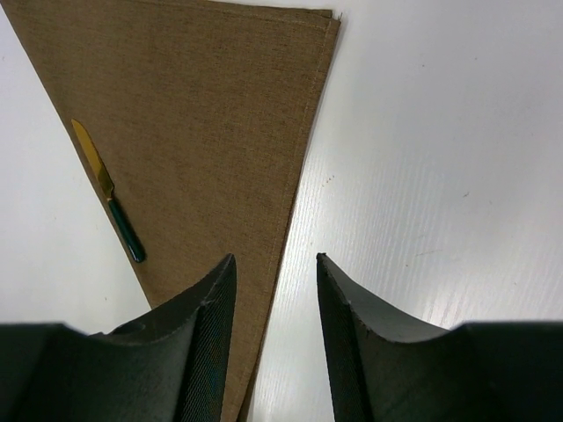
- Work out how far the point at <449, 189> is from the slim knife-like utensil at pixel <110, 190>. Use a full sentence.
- The distance from the point at <449, 189> to the slim knife-like utensil at pixel <110, 190> is 36.6 centimetres.
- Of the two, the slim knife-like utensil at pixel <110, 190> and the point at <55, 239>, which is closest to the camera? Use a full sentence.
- Of the two, the slim knife-like utensil at pixel <110, 190> and the point at <55, 239>, the one nearest the camera is the slim knife-like utensil at pixel <110, 190>.
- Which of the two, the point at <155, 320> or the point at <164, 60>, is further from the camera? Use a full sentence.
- Looking at the point at <155, 320> and the point at <164, 60>, the one further back is the point at <164, 60>.
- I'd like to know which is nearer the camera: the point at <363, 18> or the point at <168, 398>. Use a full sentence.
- Between the point at <363, 18> and the point at <168, 398>, the one more in the foreground is the point at <168, 398>.
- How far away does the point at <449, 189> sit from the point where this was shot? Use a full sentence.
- The picture puts the point at <449, 189> at a depth of 26.0 centimetres.
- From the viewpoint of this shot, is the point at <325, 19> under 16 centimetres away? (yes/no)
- no
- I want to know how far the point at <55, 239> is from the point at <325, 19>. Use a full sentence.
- As the crow flies, the point at <55, 239> to the point at <325, 19> is 45.5 centimetres.
